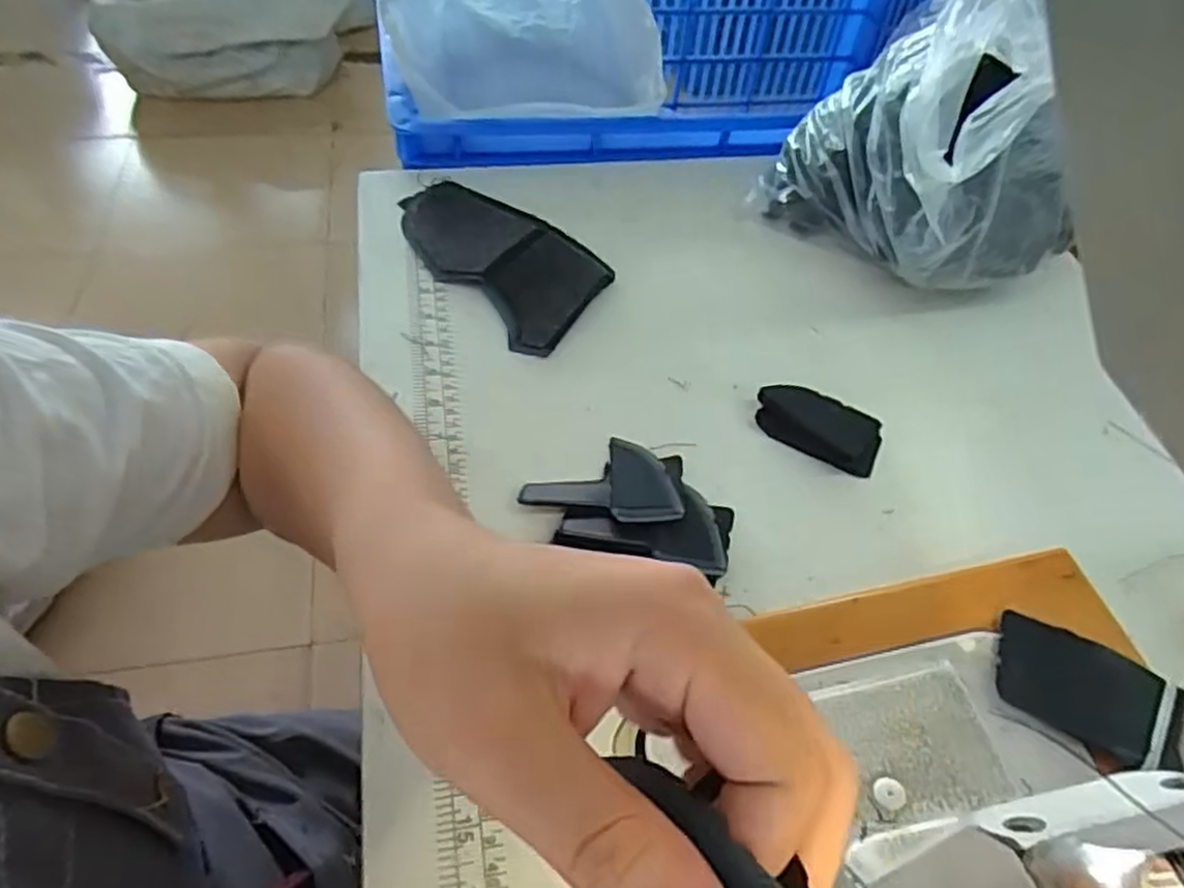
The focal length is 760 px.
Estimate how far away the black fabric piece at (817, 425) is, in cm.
44.8
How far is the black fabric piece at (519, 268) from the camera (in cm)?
52.5
